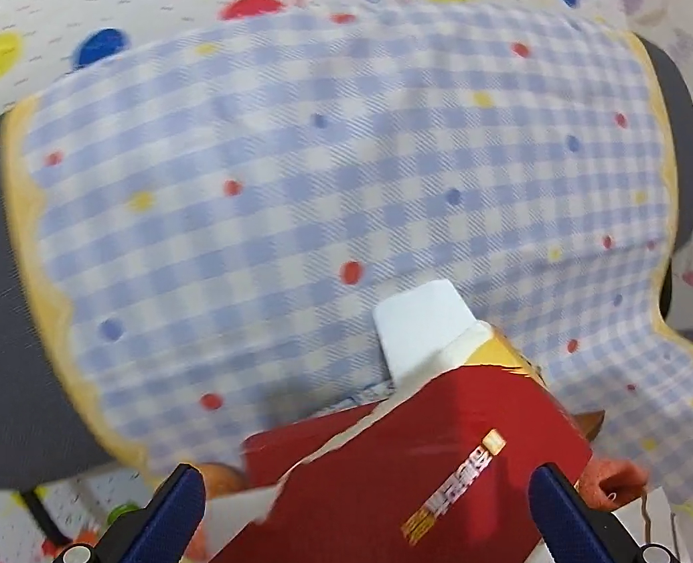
The apple located at (222, 478) and the red carton located at (396, 501): distance? Roughly is fine.
Around 20 cm
Am I right that the red carton located at (396, 501) is closer to the camera than the apple located at (222, 478), or not? Write 1 for yes and 0 for no.
1
Which is farther out, point (230, 406) or point (290, 51)?
Point (230, 406)
Tell me how far into the scene point (513, 225) sits, measured from the camera. Roughly is fine.
Around 30 cm
Which is farther away in this picture, point (248, 362) or point (364, 522)?
Point (248, 362)
Point (342, 290) is how far from the camera? Roughly is fine.
Around 26 cm
How much distance separates the camera from point (438, 150)? Roughly is fine.
Around 27 cm
